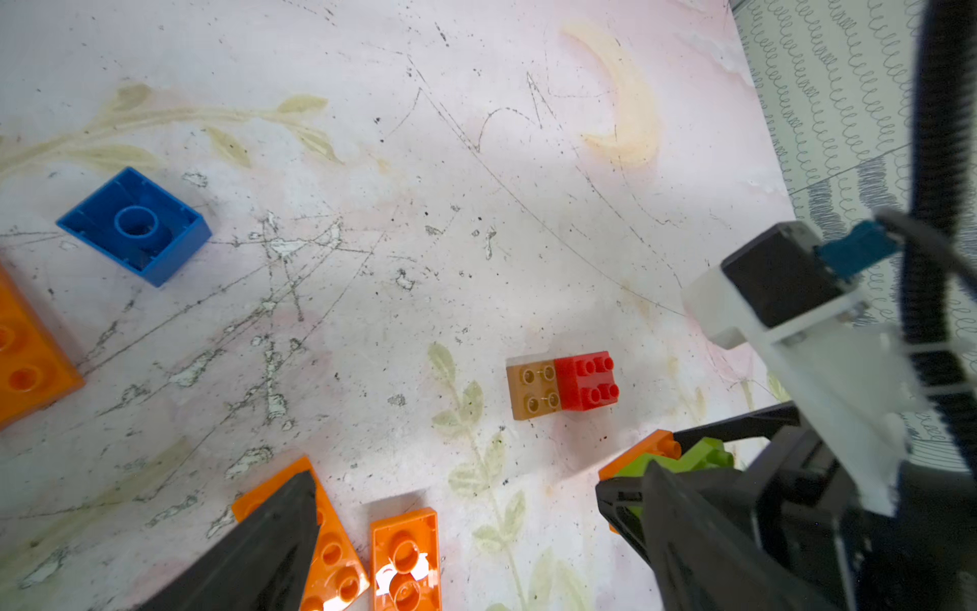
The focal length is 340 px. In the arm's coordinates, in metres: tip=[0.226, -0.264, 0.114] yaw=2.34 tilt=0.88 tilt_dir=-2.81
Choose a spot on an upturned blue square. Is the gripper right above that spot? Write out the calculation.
Upturned blue square: pixel (134, 226)
Where the gripper would land: (393, 454)
Offset right in the image ≈ -0.118 m
Offset up in the image ≈ 0.089 m
Image right, in the arm's axes = (cos(yaw), sin(yaw)) = (cos(2.34), sin(2.34)) = (-0.696, 0.718)
Image up, in the arm's axes = (-sin(yaw), cos(yaw)) = (-0.718, -0.696)
Move = offset right × image right + offset up × image up = -0.118 × (-0.696, 0.718) + 0.089 × (-0.718, -0.696) = (0.018, -0.147) m
Goal = tip + move = (0.226, -0.264) + (0.018, -0.147) = (0.244, -0.411) m
Distance to move = √(0.018² + (-0.147)²) = 0.148 m
Lined up (within 0.02 m)? 0.148 ≥ 0.02, so no
